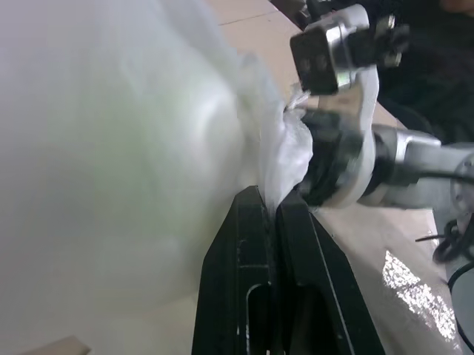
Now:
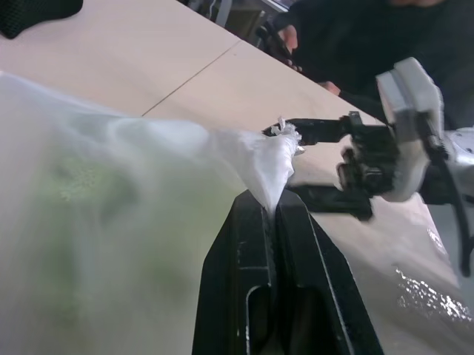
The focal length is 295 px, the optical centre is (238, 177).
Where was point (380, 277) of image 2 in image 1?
[366, 254]
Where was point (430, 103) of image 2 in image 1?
moved
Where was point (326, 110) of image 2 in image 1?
hidden
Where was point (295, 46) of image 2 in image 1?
hidden
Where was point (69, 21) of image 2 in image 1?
out of view
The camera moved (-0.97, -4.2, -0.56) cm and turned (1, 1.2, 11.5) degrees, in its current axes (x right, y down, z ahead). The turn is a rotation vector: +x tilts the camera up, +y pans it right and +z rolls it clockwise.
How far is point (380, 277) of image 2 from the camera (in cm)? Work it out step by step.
Same point in image 1: (366, 254)
Lens distortion: small
With the camera's turn undone = (366, 254) rotated by (-1, -1.2, -11.5) degrees = (372, 232)
Shift in y = 232 - 277 = -45 px
Pixels from centre = 232 - 177 = 55 px
Depth = (focal length * move down - pixels from centre * move ahead) / shift = (295 * (-4.2) - 55 * (-0.56)) / (-45) = (-1239 - (-30.8)) / (-45) = -1208.2 / (-45) = 26.8 cm
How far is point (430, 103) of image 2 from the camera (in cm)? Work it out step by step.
Same point in image 1: it moved, so can't triangulate
Depth ~ 15.7 cm
